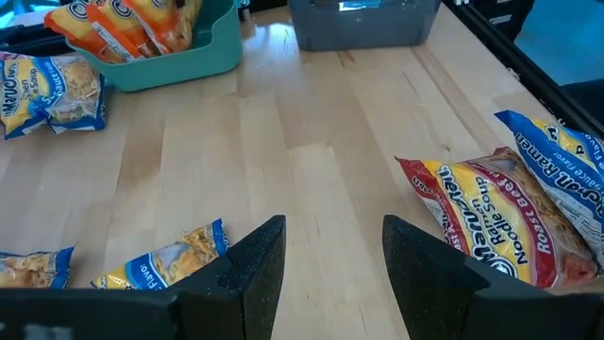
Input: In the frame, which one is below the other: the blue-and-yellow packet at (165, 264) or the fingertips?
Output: The blue-and-yellow packet at (165, 264).
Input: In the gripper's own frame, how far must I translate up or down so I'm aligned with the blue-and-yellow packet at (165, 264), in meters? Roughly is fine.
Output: 0.09m down.
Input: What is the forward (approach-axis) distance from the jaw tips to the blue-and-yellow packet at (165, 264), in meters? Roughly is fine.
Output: 0.10m.
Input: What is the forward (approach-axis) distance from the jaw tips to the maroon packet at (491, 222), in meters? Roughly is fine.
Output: 0.10m.
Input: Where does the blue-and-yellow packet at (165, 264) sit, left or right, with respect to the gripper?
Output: Left.
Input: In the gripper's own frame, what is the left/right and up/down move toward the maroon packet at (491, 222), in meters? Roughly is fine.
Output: 0.12m to the right, 0.05m down.
